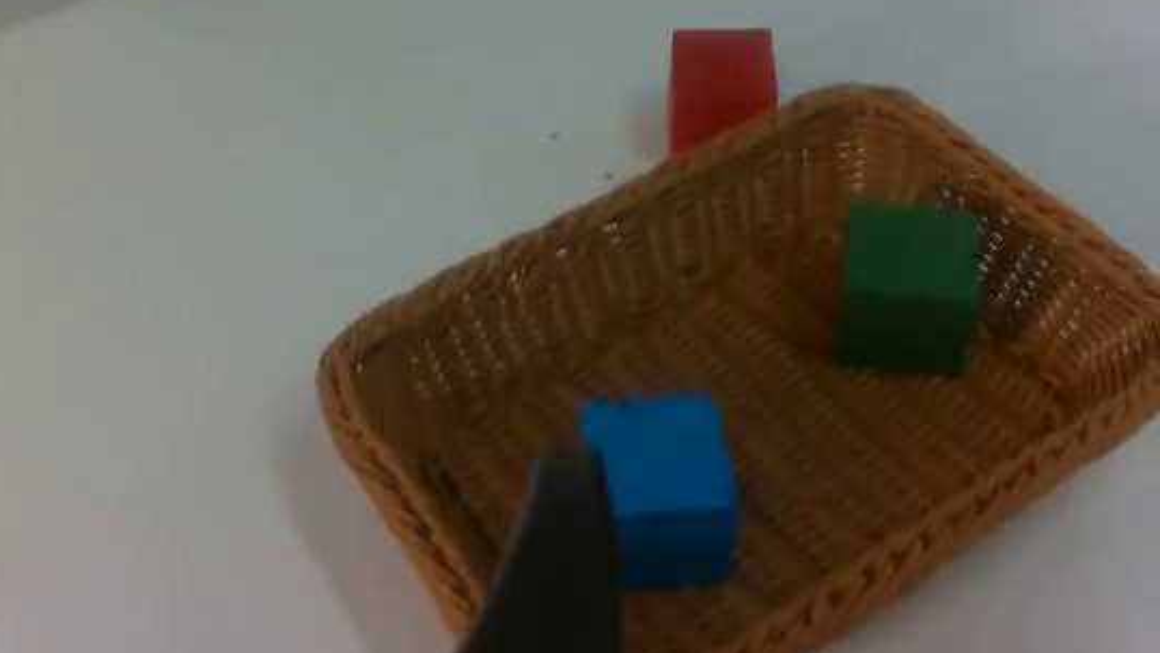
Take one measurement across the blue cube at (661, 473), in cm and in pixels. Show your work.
True span ≈ 6.9 cm
Edges: (645, 397), (687, 587)
Apparent span = sqrt((687 - 645)^2 + (587 - 397)^2) = 195 px
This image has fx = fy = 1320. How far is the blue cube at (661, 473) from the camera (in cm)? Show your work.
Depth = focal length * true span / apparent span = 1320 * 6.9 / 195 = 46.7 cm
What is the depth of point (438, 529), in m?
0.442
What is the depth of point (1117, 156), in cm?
63.5
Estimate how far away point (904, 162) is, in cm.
57.8
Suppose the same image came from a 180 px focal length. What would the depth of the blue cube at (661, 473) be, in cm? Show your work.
Depth = focal length * true span / apparent span = 180 * 6.9 / 195 = 6.4 cm
